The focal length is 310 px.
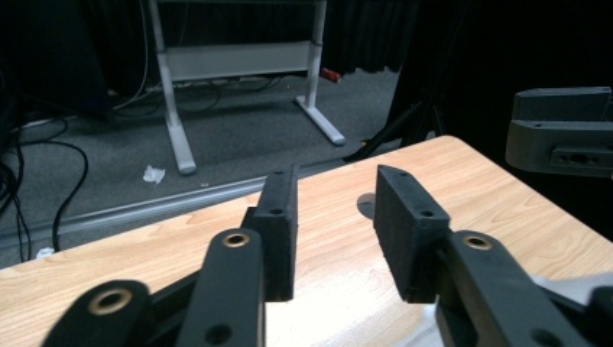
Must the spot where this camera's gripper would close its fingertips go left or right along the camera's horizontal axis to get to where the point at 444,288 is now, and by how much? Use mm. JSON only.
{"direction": "right", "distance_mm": 21}

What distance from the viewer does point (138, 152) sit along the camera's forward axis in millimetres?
1400

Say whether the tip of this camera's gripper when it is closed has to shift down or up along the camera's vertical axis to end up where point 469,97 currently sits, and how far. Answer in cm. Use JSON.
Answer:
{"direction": "up", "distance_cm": 30.1}

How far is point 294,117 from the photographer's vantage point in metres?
1.767

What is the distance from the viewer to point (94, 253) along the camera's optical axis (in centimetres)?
31.0

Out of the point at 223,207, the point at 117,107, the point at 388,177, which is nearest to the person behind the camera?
the point at 388,177

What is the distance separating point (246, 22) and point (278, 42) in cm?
25.2

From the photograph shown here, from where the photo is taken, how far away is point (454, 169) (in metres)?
0.478

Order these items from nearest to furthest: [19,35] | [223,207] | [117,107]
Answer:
[223,207] < [19,35] < [117,107]

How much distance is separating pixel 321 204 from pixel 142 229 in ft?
0.681

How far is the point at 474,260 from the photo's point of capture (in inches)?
2.42

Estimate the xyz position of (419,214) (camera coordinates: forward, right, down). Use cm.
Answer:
(7.5, 2.8, 1.0)

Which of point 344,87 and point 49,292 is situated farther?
point 344,87

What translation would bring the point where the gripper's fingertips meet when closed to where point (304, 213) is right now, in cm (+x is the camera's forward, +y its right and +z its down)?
(27.1, -1.2, 4.3)

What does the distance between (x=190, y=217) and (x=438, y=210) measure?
12.95 inches

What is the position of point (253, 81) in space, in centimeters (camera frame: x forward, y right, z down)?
(205.8, -33.9, -60.0)

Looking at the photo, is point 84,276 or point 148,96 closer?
point 84,276

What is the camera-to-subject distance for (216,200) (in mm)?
1233

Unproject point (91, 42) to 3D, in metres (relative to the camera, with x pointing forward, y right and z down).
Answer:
(1.119, -0.770, -0.470)

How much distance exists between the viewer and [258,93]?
6.392 feet

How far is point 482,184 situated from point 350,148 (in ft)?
3.820

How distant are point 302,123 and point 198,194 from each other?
28.80 inches

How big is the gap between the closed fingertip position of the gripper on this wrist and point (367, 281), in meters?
0.241

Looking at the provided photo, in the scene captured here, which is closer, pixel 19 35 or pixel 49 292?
pixel 49 292

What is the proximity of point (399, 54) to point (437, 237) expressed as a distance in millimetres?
2610

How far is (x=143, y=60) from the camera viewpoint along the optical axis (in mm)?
1621

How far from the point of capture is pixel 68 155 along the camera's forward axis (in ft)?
4.407
